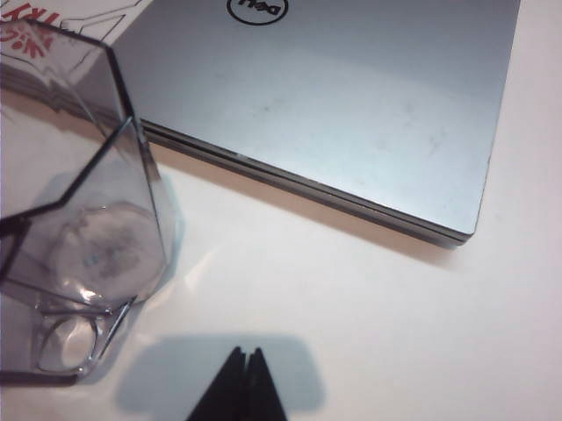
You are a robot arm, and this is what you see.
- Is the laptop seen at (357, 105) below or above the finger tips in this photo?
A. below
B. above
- B
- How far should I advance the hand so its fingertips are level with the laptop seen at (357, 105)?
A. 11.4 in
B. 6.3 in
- B
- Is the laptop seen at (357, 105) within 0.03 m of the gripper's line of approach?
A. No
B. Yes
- A
